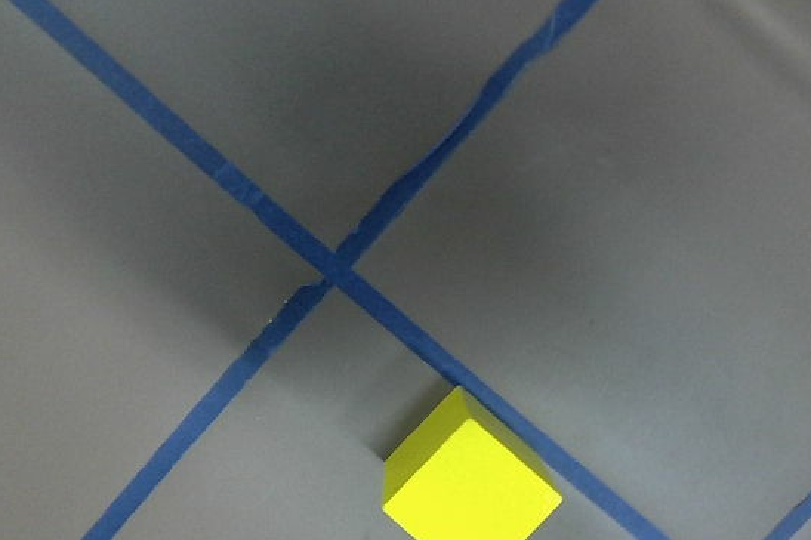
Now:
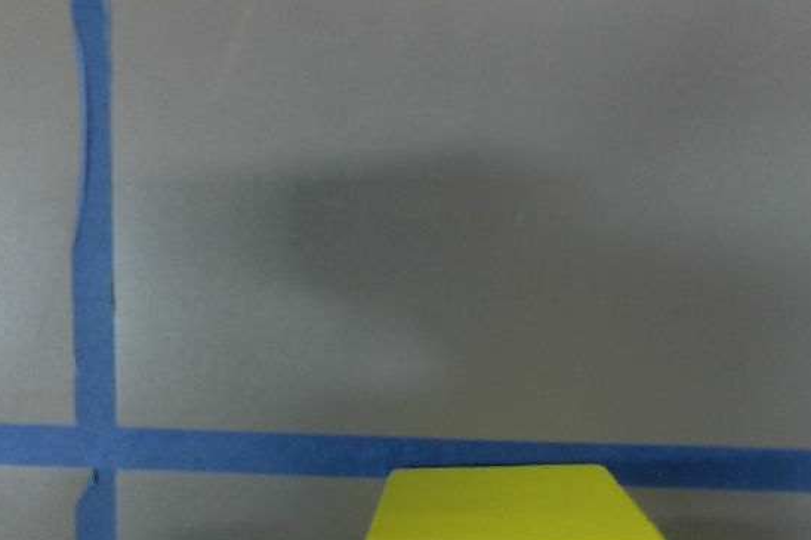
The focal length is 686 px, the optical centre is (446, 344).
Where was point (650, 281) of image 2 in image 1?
[645, 274]
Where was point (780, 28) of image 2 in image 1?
[769, 156]
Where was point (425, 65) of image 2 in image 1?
[565, 106]
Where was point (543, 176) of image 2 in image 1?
[608, 194]
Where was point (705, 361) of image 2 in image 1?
[658, 328]
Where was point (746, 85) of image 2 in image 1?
[738, 181]
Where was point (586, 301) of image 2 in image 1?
[606, 273]
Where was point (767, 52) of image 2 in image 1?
[756, 167]
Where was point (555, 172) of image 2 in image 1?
[616, 194]
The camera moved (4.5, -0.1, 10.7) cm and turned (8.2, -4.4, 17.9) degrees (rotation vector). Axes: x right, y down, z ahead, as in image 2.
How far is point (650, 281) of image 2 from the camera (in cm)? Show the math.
In image 1: (645, 274)
Lens distortion: small
Corrected for the turn = (645, 274) rotated by (-8.2, 4.4, -17.9) degrees = (684, 304)
Parallax in x = 684 - 650 = 34 px
Pixels from centre = 684 - 446 = 238 px
Depth = (focal length * move right - pixels from centre * move ahead) / parallax = (686 * 4.5 - 238 * 10.7) / 34 = (3087 - 2546.6) / 34 = 540.4 / 34 = 15.9 cm
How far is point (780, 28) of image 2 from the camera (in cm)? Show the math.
In image 1: (769, 156)
Lens distortion: small
Corrected for the turn = (769, 156) rotated by (-8.2, 4.4, -17.9) degrees = (762, 155)
Parallax in y = 155 - 28 = 127 px
Pixels from centre = 155 - 344 = -189 px
Depth = (focal length * move down - pixels from centre * move ahead) / parallax = (686 * (-0.1) - (-189) * 10.7) / 127 = (-68.6 - (-2022.3)) / 127 = 1953.7 / 127 = 15.4 cm
